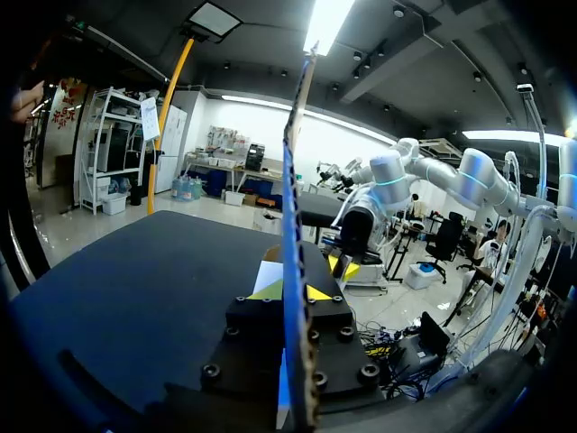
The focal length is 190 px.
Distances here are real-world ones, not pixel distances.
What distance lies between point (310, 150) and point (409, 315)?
4.26 m

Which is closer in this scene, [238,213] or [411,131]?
[238,213]

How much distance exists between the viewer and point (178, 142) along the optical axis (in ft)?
12.20

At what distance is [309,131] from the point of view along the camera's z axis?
463.2 cm

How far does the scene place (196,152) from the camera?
4239 millimetres

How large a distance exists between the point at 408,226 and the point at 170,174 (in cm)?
460.7

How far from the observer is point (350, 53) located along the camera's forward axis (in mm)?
2383

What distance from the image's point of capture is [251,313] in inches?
2.86

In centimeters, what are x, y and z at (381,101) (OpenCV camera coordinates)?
(228.6, -274.4, 377.2)

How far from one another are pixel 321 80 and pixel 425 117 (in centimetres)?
280.9

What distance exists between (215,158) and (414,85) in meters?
4.64

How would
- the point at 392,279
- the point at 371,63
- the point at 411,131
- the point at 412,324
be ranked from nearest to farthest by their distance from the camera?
the point at 412,324
the point at 392,279
the point at 371,63
the point at 411,131

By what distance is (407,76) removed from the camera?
2330 mm

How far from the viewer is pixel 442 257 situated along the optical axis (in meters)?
2.38

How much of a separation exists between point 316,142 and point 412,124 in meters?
2.90

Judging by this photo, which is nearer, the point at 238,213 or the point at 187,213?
the point at 187,213

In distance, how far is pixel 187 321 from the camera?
242 millimetres

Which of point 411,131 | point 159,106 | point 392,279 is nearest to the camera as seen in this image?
point 392,279

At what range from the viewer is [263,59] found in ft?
10.53

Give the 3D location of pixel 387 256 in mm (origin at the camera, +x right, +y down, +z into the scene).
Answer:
(1525, 708, 2657)

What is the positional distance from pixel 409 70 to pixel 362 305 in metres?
3.67

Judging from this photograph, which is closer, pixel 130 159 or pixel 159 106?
pixel 130 159

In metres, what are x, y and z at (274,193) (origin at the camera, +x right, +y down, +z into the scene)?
(-0.373, -0.435, 4.564)
